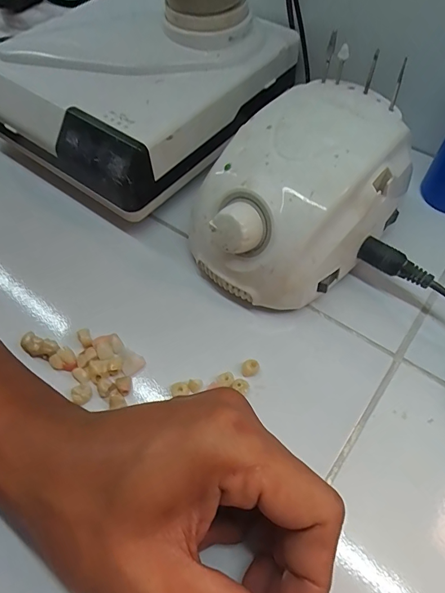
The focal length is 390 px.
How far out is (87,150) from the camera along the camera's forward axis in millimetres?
266

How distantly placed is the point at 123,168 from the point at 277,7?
0.638ft

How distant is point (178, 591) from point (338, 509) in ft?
0.21

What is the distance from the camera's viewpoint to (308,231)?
0.22 meters

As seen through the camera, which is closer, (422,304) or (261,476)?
(261,476)

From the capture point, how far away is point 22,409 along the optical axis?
177 mm

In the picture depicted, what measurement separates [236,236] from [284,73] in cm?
19.4

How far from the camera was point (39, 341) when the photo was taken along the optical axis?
0.24 metres

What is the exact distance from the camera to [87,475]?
14.5cm

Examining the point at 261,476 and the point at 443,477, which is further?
the point at 443,477

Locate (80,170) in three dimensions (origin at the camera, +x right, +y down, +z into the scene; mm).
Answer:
(-99, -87, 271)

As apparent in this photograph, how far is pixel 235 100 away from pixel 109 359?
21.0 cm

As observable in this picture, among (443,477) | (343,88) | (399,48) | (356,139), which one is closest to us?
(443,477)

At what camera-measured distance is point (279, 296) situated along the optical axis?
9.57 inches

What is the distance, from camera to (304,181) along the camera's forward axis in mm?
220

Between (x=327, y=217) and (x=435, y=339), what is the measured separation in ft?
0.36

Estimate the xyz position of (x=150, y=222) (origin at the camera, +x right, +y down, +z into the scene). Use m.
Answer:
(-0.056, -0.057, 0.303)

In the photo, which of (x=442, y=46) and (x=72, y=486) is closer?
(x=72, y=486)

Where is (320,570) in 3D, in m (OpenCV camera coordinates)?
(0.036, 0.100, 0.140)

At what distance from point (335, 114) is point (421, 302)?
13.3 cm

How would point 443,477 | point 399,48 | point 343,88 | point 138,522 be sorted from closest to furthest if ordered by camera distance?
1. point 138,522
2. point 443,477
3. point 343,88
4. point 399,48

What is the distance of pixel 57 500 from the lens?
0.14 meters

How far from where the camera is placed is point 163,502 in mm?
137
